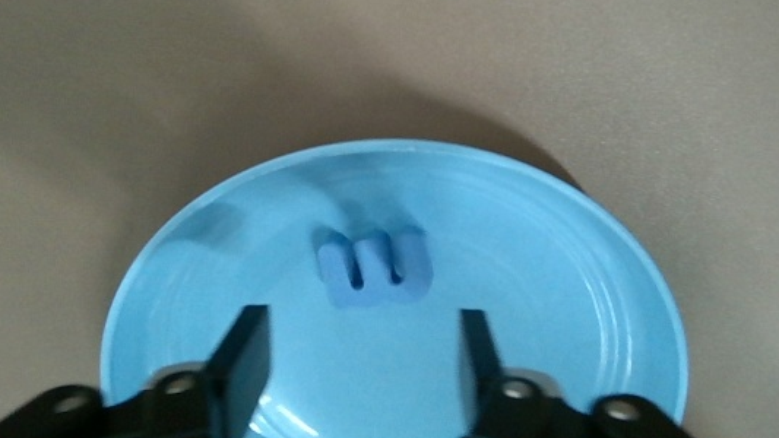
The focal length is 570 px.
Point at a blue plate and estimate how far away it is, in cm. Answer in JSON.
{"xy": [360, 403], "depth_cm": 22.0}
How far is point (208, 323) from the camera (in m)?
0.204
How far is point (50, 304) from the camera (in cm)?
21.1
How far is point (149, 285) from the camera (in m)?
0.183
